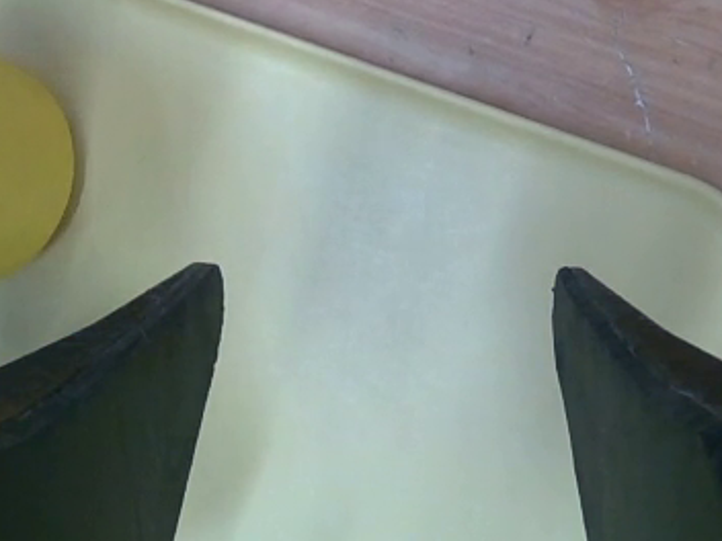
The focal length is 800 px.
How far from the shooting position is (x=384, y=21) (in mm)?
243

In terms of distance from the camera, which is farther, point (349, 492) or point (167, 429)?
point (349, 492)

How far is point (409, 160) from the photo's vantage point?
0.243 meters

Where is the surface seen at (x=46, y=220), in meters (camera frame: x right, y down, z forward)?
(-0.108, -0.018, 0.281)

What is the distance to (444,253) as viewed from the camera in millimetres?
242

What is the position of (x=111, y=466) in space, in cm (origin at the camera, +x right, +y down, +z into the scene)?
(-3.0, 2.4, 10.2)

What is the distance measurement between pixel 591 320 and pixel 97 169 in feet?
0.713

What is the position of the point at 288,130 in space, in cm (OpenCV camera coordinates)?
(-2.3, -4.6, 25.7)

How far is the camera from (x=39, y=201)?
272mm

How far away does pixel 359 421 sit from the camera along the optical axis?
259 millimetres

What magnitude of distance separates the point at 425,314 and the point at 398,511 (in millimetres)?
63

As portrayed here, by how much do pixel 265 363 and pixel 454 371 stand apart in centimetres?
6.4

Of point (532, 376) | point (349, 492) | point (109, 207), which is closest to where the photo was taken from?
point (532, 376)

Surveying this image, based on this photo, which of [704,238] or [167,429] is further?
[704,238]

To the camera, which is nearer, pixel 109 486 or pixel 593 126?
pixel 109 486

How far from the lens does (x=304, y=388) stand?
0.870ft

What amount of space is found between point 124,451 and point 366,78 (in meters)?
0.164

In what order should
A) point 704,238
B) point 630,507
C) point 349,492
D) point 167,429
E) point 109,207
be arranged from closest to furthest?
point 630,507, point 167,429, point 704,238, point 349,492, point 109,207

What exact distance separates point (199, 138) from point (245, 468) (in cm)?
11.1

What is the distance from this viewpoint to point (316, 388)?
0.865ft

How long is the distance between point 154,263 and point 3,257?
0.049m

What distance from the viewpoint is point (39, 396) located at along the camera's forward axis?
8.9 centimetres

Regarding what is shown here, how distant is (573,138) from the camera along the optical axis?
217 millimetres
